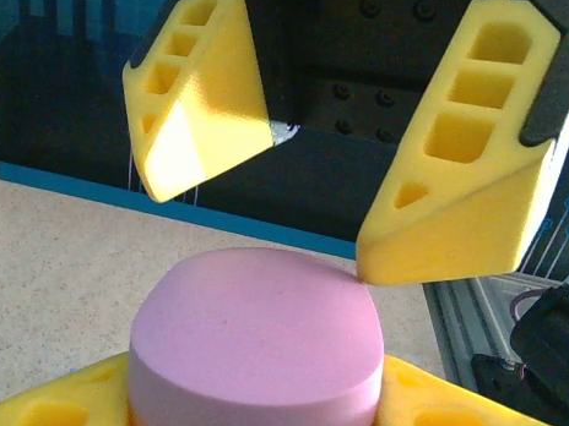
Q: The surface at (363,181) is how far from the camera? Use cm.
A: Depth: 69.8cm.
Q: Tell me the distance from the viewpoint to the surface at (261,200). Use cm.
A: 72.8cm from the camera.
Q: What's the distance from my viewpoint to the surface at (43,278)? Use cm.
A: 51.3cm, roughly.
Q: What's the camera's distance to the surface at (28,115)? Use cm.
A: The surface at (28,115) sits about 71.0cm away.
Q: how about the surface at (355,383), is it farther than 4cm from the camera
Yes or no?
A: Yes
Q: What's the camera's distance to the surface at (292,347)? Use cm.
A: Its depth is about 6.7cm.
